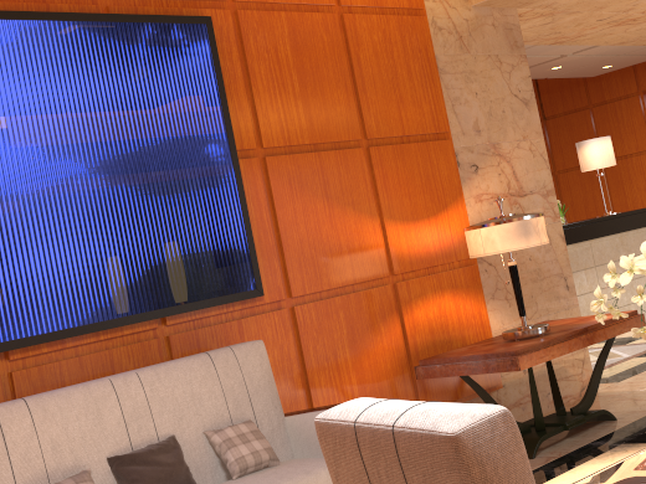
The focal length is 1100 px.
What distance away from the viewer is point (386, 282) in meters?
6.31

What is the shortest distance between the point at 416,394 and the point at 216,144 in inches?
75.0

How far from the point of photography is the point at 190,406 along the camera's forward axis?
4.89 metres

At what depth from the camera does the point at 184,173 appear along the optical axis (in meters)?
5.36

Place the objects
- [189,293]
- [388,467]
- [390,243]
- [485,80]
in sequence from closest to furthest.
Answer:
[388,467], [189,293], [390,243], [485,80]

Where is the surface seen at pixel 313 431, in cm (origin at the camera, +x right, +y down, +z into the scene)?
(-4, 86, 509)

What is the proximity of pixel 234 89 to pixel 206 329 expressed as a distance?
126cm

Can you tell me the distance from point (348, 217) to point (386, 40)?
3.92 ft

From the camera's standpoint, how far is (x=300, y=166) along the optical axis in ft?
19.5

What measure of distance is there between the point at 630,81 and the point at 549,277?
26.7 ft

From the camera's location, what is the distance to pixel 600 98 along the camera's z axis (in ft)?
49.5

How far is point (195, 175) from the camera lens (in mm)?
5400

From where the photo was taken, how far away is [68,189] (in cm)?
492

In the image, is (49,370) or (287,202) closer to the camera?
(49,370)

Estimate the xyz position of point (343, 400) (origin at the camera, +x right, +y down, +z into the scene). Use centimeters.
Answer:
(11, 84, 592)

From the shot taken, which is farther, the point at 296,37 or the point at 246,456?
the point at 296,37

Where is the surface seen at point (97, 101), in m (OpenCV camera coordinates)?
(-1.03, -0.65, 5.08)

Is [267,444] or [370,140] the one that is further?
[370,140]

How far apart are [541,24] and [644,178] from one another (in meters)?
6.92

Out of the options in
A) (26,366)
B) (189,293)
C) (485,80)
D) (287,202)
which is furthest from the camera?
(485,80)

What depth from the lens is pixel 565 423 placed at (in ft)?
20.0

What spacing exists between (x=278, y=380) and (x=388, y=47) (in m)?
2.19

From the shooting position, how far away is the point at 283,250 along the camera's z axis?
19.0 feet
